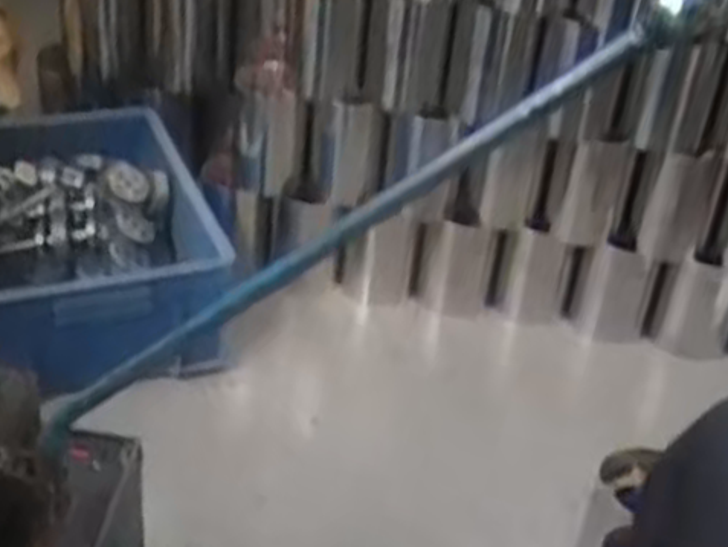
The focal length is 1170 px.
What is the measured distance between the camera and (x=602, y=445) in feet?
4.31

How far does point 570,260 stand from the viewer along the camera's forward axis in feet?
4.49

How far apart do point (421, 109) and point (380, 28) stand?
0.321ft

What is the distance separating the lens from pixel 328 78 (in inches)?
50.30

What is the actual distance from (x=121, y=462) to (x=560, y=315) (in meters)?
0.72

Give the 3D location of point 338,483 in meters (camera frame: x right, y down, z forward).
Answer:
(-0.029, 0.219, 1.235)

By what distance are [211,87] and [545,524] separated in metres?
0.69

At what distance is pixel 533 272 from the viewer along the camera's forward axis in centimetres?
138.0

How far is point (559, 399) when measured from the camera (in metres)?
1.38

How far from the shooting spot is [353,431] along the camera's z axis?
1.28m

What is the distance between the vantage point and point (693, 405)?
137.3 cm

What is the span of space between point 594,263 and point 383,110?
293mm

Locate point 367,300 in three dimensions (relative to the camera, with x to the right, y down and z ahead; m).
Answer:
(0.001, 0.031, 1.386)

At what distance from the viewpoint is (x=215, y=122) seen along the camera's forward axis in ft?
5.13

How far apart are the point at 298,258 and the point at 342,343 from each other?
2.668 ft

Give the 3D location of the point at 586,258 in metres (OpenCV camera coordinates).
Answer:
(0.243, -0.016, 1.360)

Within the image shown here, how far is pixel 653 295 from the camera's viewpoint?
1.36m

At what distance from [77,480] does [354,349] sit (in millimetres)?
617
